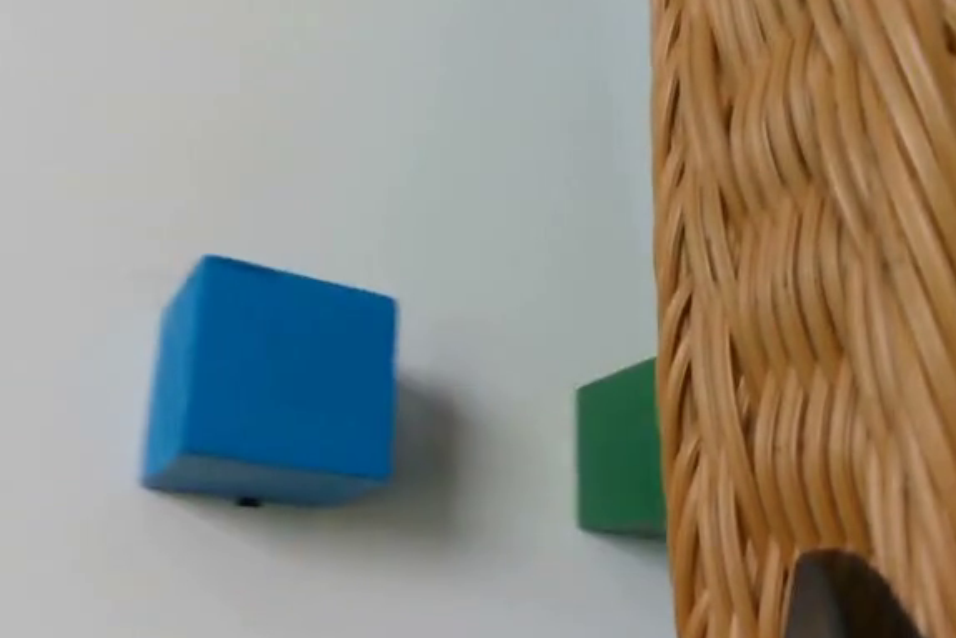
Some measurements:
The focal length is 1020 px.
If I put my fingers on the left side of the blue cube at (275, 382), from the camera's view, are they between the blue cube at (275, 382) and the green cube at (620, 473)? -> no
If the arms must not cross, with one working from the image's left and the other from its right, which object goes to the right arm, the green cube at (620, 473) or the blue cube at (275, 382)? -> the green cube
